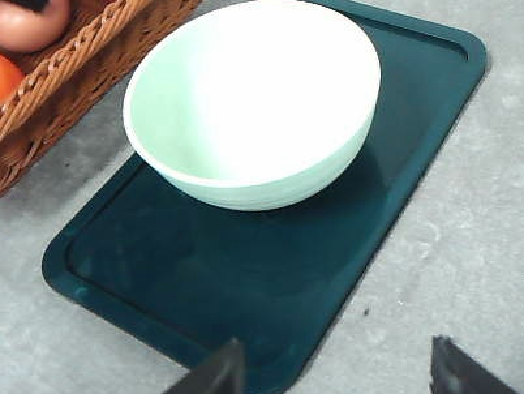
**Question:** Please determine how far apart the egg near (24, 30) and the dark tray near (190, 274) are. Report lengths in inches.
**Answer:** 8.5in

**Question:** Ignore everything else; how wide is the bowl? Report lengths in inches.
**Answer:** 5.0in

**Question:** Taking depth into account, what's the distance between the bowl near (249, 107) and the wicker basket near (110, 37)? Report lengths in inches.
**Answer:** 3.6in

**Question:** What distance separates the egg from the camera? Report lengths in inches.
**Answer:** 15.5in

